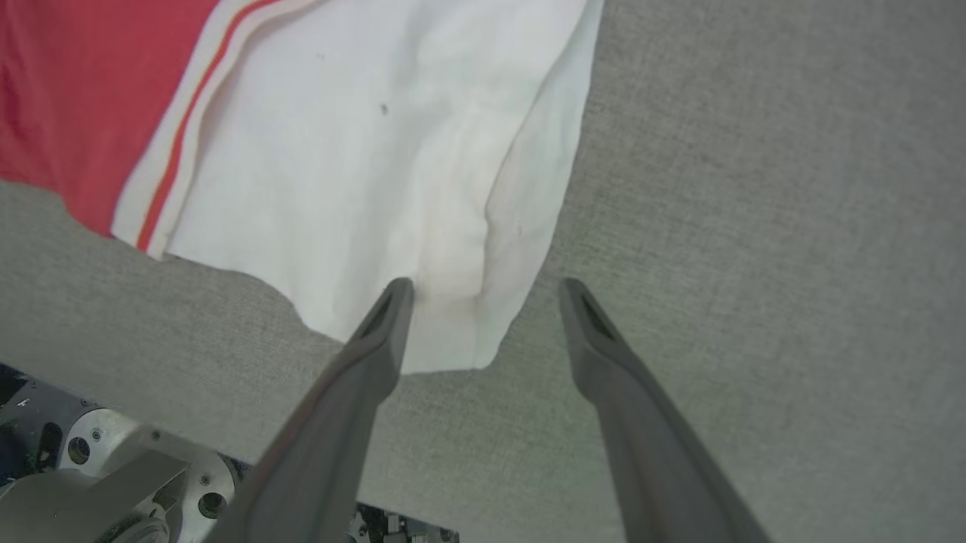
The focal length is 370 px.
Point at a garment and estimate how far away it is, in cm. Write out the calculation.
Location: (353, 161)
Opposite edges: (194, 44), (558, 211)
Size in the image = √((558 − 194)² + (211 − 44)²) = 400 px
Real size ≈ 11.8 cm
Distance from the camera = focal length × real size / size in the image = 370 × 11.8 / 400 = 10.9 cm
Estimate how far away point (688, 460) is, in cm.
6.0
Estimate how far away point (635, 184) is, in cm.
12.2
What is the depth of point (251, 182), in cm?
11.5
